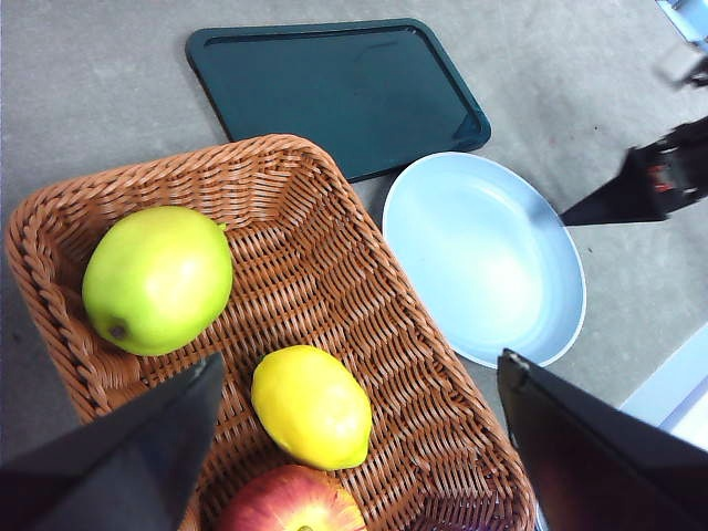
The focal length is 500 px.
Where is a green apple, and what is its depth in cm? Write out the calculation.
Position in the image: (158, 279)
Edge pixels: (125, 351), (193, 209)
Apparent span = √((193 - 125)² + (351 - 209)²) = 157 px
Physical span ≈ 8.2 cm
Depth = focal length × physical span / apparent span = 500 × 8.2 / 157 = 26.1 cm
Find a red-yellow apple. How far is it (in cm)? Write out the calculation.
Position in the image: (291, 503)
Edge pixels: (232, 497), (353, 497)
Apparent span = 353 - 232 = 121 px
Physical span ≈ 6.3 cm
Depth = focal length × physical span / apparent span = 500 × 6.3 / 121 = 26.0 cm
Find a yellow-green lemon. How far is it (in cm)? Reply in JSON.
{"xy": [310, 406], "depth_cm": 26.6}
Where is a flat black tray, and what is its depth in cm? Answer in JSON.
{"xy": [331, 89], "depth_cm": 45.7}
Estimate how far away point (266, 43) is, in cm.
44.9
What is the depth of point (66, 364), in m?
0.232
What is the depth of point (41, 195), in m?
0.260
